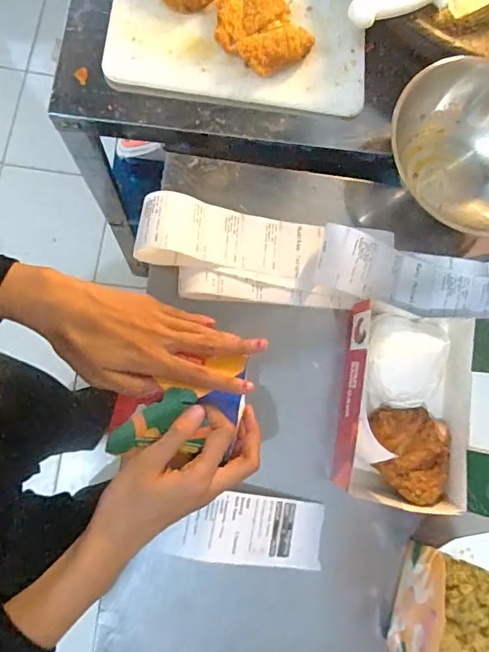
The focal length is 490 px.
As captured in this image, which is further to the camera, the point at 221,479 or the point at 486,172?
the point at 486,172

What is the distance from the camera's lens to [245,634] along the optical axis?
484 mm

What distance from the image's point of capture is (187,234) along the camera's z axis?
474 millimetres

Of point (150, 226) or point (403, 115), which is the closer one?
point (150, 226)

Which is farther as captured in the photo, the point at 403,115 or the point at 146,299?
the point at 403,115

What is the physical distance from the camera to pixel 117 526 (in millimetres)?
371

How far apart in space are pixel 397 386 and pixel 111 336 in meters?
0.267

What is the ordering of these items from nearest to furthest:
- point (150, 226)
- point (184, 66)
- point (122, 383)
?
point (122, 383) → point (150, 226) → point (184, 66)

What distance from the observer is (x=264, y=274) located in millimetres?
505

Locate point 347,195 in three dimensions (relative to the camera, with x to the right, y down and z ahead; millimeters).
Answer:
(119, -151, 542)

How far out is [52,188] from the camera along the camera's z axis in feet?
4.481

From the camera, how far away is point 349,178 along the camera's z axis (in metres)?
0.539

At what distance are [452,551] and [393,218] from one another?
34.5 cm

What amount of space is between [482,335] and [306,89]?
0.327 meters

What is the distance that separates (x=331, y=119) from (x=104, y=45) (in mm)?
267

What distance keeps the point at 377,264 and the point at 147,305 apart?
24.4 centimetres

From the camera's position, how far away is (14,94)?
4.422ft

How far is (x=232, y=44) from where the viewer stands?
19.87 inches

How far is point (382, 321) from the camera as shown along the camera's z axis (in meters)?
0.496

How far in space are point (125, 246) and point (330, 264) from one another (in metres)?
0.542

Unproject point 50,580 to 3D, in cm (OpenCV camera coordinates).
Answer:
(-13.0, 16.7, 36.6)

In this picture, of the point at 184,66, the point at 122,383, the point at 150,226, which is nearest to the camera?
the point at 122,383

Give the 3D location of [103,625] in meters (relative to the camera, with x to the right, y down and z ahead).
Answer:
(-0.120, 0.254, 0.474)
